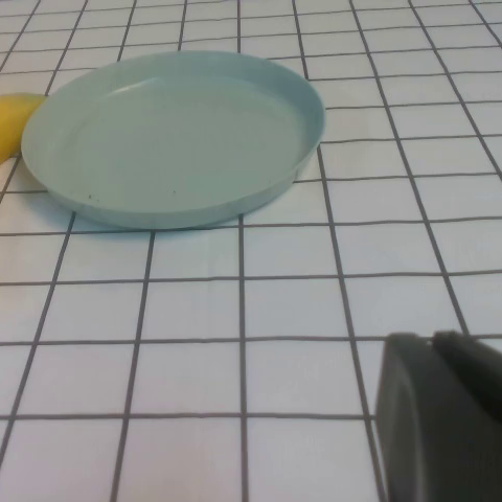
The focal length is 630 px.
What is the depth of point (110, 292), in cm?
31.4
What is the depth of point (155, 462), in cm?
24.5
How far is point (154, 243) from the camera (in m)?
0.340
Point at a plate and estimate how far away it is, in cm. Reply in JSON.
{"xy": [174, 140], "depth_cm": 40.5}
